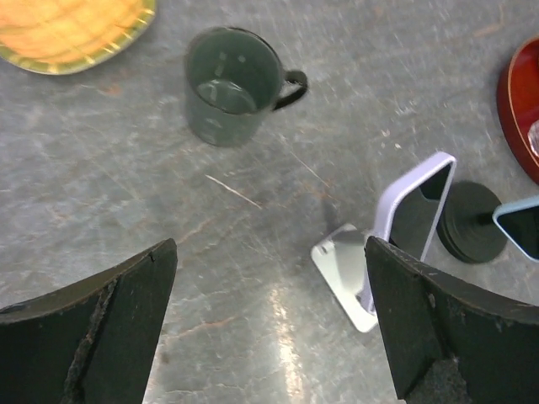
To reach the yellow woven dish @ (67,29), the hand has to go left.
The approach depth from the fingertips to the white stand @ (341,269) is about 9.6 cm.
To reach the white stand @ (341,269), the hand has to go right.
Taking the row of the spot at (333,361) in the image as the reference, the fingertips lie above it.
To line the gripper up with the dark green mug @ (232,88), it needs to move 4.5 cm left.
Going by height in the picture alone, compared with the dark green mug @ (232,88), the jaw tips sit lower.
